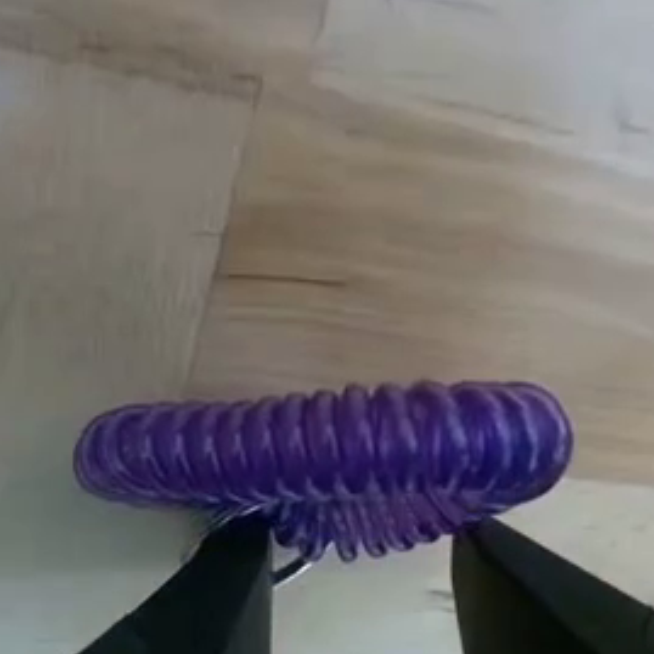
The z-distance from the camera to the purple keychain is 92 millimetres.
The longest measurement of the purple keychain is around 59 millimetres.
